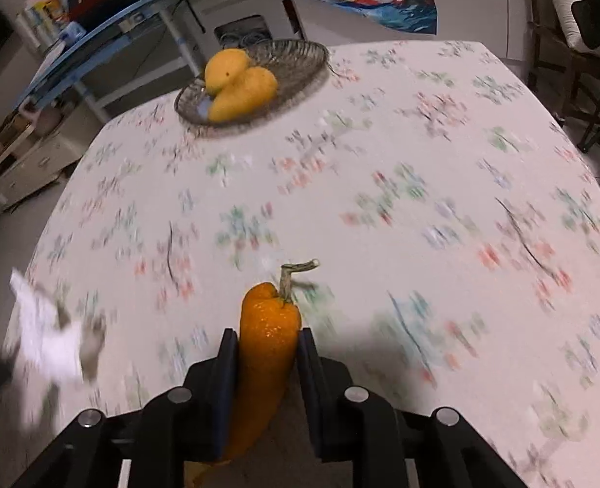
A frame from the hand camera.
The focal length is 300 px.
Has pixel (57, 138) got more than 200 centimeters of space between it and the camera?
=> no
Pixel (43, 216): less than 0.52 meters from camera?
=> no
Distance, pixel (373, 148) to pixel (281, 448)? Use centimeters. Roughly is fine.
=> 17 centimeters
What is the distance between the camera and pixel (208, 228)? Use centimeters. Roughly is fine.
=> 17 centimeters
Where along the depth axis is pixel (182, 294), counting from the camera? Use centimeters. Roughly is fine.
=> 15 centimeters
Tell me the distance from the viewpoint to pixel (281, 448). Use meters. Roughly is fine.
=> 0.10 meters
